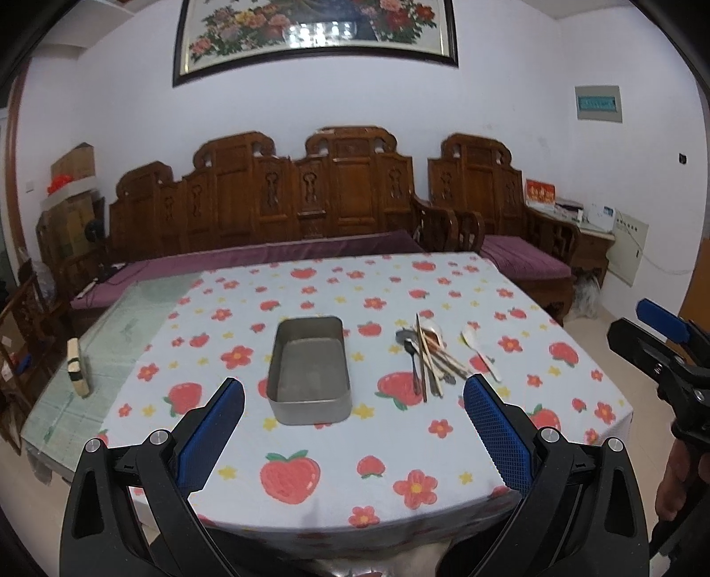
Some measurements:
Q1. What's the distance to point x=310, y=175 from the camera position? Use metres.
A1. 1.41

Q2. Could you check which is nearer to the camera, point x=331, y=529 or point x=415, y=117?
A2. point x=331, y=529

Q3. From where this photo was taken, how far away is point x=562, y=145? Use metres.
A3. 1.37

Q4. Work out whether point x=257, y=374 or point x=181, y=219 is the more distant one.
A4. point x=181, y=219

Q5. Determine whether point x=549, y=154 is positioned at a distance of less than 3 m from the camera. (Y/N)
A5. Y.

Q6. What distance is there between point x=415, y=117 and point x=549, y=154? Use metres.
A6. 1.07

Q7. Estimate the distance that separates point x=562, y=145 and point x=181, y=219. Use metres.
A7. 2.76

